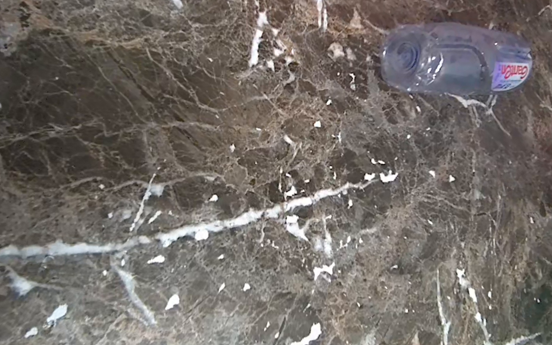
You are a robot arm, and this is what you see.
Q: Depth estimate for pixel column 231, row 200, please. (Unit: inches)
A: 9.6
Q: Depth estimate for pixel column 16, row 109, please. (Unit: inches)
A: 7.2
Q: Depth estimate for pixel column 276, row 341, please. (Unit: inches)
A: 9.9
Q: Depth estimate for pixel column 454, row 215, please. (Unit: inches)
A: 14.5
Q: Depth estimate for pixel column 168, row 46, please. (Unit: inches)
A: 9.0
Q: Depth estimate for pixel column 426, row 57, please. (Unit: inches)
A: 11.3
